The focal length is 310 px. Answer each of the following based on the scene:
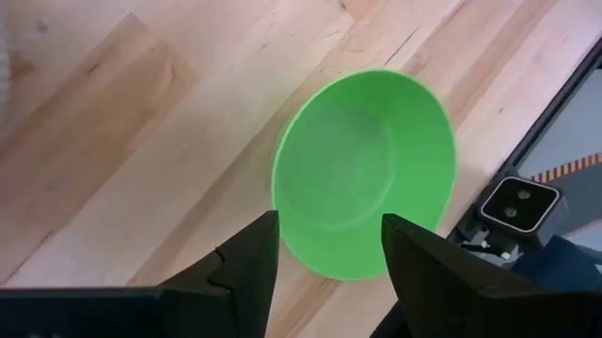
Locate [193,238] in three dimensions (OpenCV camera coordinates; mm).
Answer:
(-67, 40, 184)

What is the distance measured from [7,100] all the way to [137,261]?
0.099 metres

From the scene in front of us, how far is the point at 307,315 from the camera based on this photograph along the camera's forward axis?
23.0cm

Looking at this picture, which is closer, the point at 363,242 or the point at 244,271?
the point at 244,271

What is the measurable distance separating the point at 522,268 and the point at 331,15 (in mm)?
277

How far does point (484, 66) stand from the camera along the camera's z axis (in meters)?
0.246

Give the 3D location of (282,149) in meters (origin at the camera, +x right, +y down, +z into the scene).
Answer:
(-0.013, -0.014, 0.188)

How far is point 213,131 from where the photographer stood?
175mm

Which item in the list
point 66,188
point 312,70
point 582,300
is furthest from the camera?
point 312,70

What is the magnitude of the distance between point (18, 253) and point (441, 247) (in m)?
0.193

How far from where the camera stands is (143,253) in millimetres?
174

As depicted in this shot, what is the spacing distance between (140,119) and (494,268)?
0.164m

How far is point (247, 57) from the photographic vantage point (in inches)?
6.80

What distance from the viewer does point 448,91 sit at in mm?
237

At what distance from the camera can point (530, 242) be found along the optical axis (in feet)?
0.753

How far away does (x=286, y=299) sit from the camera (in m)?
0.219

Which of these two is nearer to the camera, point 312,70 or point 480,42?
point 312,70

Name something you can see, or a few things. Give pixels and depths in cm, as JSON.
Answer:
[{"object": "bright green bowl", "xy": [365, 178], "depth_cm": 21.9}]
